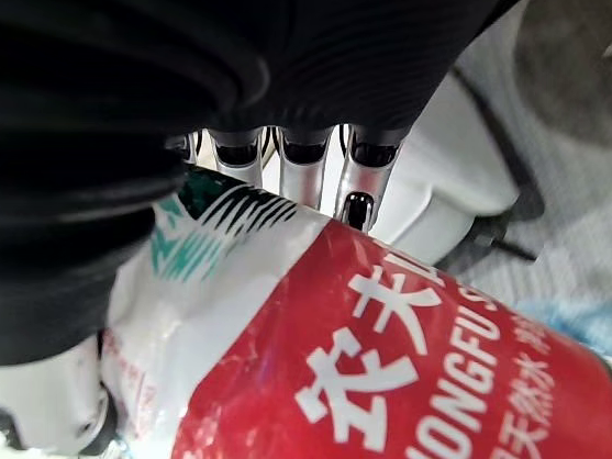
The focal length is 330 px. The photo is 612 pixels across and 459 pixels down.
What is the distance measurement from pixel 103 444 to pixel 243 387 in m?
0.04

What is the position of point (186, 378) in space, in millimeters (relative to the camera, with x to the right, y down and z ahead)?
(-25, 31, 66)

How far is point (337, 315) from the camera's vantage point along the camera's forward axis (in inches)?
2.77

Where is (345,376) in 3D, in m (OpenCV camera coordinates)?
(0.008, 0.028, 0.063)

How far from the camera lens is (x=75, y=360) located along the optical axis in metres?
0.06

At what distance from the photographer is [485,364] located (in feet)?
0.21

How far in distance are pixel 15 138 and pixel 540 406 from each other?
0.304 feet

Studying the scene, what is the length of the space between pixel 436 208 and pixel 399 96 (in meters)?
0.51

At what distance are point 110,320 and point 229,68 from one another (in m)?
0.06

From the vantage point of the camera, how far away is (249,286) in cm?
7.5

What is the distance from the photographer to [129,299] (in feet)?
0.23

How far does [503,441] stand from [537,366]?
0.02m

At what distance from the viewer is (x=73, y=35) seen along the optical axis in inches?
1.44

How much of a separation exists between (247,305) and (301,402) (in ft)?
0.07

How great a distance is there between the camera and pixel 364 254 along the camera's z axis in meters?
0.08

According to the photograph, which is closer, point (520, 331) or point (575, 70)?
point (520, 331)

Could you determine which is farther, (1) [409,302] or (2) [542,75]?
(2) [542,75]

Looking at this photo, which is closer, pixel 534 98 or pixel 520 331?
pixel 520 331

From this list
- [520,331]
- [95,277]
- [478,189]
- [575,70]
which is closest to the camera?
[95,277]

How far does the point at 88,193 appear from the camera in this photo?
0.04 m

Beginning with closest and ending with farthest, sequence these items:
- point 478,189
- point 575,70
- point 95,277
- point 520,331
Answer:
point 95,277
point 520,331
point 478,189
point 575,70

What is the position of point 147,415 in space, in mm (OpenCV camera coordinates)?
(-34, 40, 67)

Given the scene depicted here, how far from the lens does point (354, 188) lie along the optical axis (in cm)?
12.8
